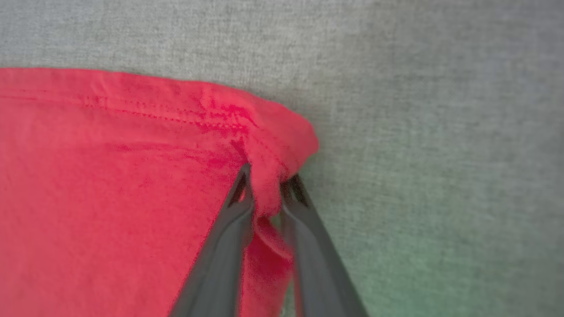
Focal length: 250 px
[request] Say the depth of the point at (511,288).
[reply] ~8.8 centimeters
[request] Say the depth of the point at (142,216).
[reply] ~11.1 centimeters
[request] Say the depth of the point at (117,79).
[reply] ~11.0 centimeters
